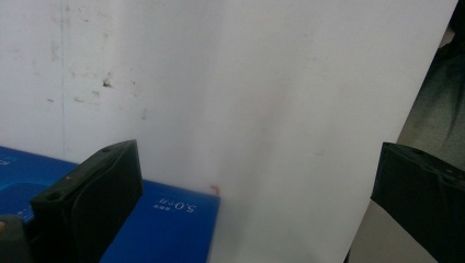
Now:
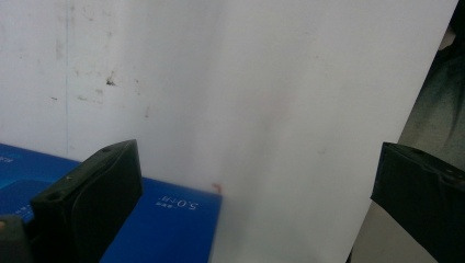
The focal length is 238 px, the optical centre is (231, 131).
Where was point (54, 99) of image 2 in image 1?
[50, 101]
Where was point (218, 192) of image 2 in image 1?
[216, 193]
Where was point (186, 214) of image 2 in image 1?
[184, 216]
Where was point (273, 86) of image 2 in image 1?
[271, 87]
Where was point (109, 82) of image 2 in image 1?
[105, 84]
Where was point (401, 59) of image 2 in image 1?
[400, 60]
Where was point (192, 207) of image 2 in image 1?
[190, 209]
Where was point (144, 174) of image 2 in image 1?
[143, 175]
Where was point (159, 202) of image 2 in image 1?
[157, 204]
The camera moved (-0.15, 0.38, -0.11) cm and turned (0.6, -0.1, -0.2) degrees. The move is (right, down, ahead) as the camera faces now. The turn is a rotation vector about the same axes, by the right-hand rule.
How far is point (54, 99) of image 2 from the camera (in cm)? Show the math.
Same point in image 1: (50, 101)
Lens distortion: small
Corrected for the turn = (50, 101) rotated by (-0.6, 0.1, 0.2) degrees = (51, 103)
Disparity in y = 103 − 99 = 4 px, too small to triangulate
Depth ≈ 21.5 cm
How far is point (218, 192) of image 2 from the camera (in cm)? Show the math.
Same point in image 1: (216, 193)
Lens distortion: small
Corrected for the turn = (216, 193) rotated by (-0.6, 0.1, 0.2) degrees = (216, 196)
Disparity in y = 196 − 192 = 4 px, too small to triangulate
Depth ≈ 22.8 cm
